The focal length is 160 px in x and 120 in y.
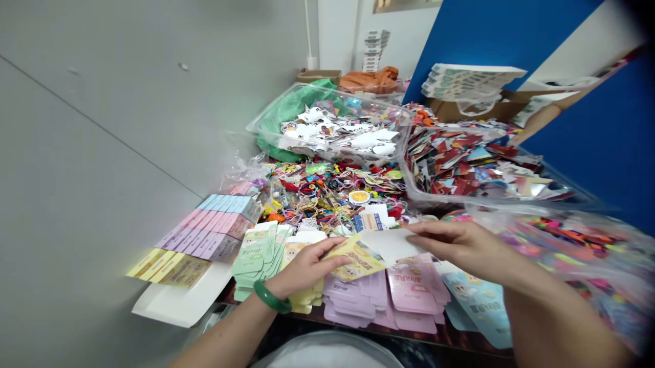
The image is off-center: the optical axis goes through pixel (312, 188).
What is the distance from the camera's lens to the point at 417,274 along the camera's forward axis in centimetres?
29.6

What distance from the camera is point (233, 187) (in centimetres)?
52.2

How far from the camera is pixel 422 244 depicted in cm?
20.1

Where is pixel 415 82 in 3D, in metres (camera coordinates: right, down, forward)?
(0.586, -0.802, 0.913)

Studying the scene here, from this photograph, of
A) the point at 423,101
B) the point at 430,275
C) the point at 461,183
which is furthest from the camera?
the point at 423,101

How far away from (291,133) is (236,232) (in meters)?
0.456

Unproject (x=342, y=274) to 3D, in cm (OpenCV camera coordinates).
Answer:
(4.9, 18.9, 26.4)

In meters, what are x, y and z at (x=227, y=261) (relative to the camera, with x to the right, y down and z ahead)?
(-0.197, 0.224, 0.370)

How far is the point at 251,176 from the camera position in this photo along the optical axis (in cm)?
52.4

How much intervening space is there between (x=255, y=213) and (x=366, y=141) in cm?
42.7

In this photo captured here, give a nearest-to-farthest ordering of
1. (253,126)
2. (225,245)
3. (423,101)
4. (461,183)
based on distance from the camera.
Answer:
(225,245), (461,183), (253,126), (423,101)

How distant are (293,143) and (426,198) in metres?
0.451

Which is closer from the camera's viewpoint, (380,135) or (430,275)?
(430,275)

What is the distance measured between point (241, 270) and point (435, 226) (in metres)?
0.359

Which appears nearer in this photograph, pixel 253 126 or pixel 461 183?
pixel 461 183

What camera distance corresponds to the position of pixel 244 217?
1.336ft

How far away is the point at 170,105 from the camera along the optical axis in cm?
107.6

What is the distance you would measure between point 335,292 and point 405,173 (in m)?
0.388

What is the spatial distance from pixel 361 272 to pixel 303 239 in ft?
0.493

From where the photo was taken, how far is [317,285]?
0.300 metres

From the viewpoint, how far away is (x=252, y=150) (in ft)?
2.069

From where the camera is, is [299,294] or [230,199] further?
[230,199]

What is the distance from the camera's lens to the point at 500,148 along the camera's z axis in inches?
19.30
